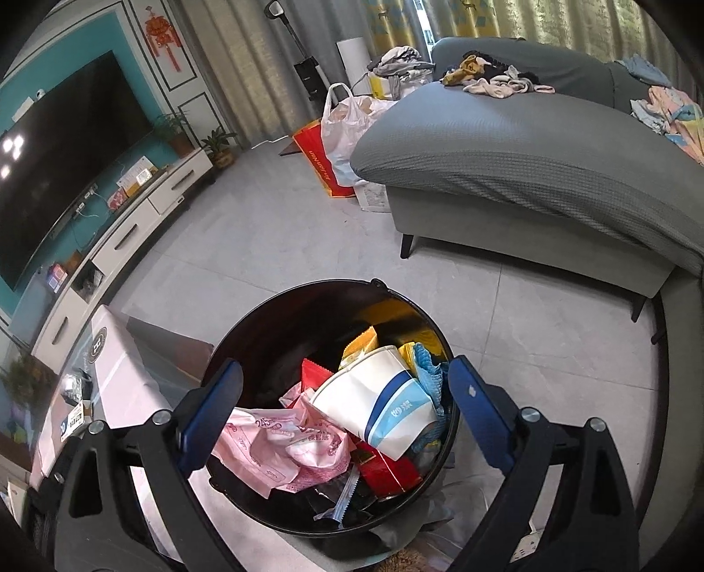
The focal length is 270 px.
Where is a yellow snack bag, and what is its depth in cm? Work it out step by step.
Position in the image: (365, 341)
Edges: (339, 364), (376, 334)
Size in the image = √((376 - 339)² + (364 - 334)²) = 48 px
Real size ≈ 5.3 cm
Distance = focal length · real size / size in the image = 270 · 5.3 / 48 = 29.8 cm
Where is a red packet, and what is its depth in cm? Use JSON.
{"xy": [387, 471], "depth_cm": 19.2}
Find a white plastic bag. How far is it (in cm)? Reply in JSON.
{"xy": [348, 123], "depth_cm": 71.4}
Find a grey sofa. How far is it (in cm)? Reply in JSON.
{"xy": [528, 167], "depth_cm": 35.2}
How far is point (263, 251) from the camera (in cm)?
106.2
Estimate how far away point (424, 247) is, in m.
0.811
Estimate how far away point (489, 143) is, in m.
0.383
